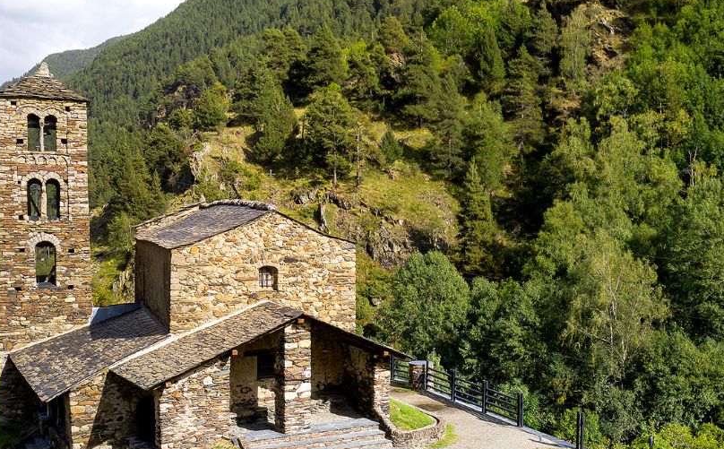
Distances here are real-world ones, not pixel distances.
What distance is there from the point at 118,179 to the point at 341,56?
26115 mm

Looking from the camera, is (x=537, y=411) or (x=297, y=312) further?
(x=537, y=411)

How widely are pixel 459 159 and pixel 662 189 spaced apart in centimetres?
1791

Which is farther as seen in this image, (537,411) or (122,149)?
(122,149)

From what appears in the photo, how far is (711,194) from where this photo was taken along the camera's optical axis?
1392 inches

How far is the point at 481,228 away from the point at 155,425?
33.6 m

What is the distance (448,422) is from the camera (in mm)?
21744

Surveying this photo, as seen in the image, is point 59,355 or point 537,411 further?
point 537,411

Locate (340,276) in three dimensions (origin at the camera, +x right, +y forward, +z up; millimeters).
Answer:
(-684, 21659, -1681)

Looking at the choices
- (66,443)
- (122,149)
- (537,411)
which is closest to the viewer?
(66,443)

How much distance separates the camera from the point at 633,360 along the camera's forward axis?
2949 cm

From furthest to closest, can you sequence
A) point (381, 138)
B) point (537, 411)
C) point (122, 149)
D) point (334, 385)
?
1. point (122, 149)
2. point (381, 138)
3. point (537, 411)
4. point (334, 385)

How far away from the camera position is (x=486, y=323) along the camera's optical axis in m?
33.0

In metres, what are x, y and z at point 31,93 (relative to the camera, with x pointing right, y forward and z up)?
(-11.01, 22.91, 4.40)

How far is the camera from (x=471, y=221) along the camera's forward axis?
159 ft

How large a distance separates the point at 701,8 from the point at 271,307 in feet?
186

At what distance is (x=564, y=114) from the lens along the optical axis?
59493mm

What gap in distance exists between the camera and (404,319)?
34818 millimetres

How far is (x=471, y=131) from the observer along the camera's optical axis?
182ft

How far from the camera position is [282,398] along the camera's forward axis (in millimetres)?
18524

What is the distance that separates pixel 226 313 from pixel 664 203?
31851mm

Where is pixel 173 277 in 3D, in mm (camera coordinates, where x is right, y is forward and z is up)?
(-5289, 19153, -1481)

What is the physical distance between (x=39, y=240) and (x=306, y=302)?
9362 millimetres
